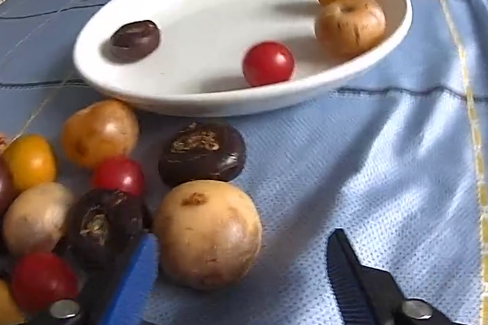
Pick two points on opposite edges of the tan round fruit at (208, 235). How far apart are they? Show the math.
True size ≈ 4.3 cm
Endpoints: (196, 180), (220, 287)
Size in the image = √((220 - 196)² + (287 - 180)²) = 110 px
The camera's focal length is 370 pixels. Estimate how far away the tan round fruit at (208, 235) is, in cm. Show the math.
Depth = focal length × true size / size in the image = 370 × 4.3 / 110 = 14.5 cm
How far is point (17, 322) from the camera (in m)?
0.13
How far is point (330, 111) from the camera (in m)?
0.22
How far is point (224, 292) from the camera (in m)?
0.14
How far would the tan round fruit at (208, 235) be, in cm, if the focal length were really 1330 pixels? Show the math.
Depth = focal length × true size / size in the image = 1330 × 4.3 / 110 = 52.0 cm
